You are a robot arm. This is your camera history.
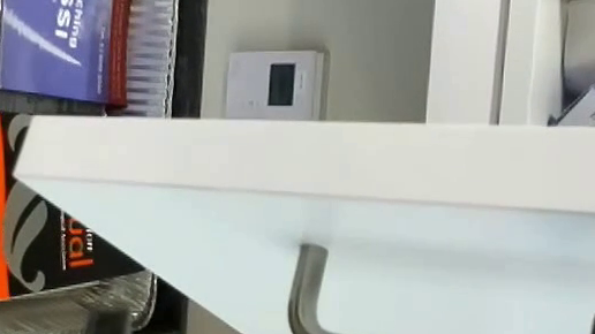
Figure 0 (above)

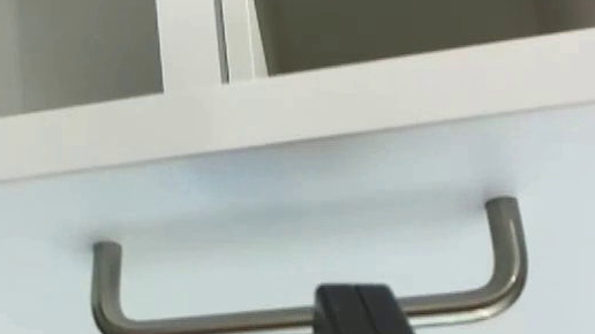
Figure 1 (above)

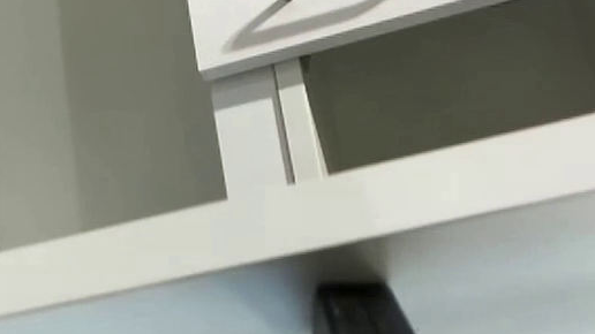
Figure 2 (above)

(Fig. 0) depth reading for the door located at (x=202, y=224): 9.1 in
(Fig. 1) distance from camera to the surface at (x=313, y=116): 7.3 in
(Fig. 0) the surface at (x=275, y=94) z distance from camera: 38.9 in
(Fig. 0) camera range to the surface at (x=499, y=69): 24.0 in
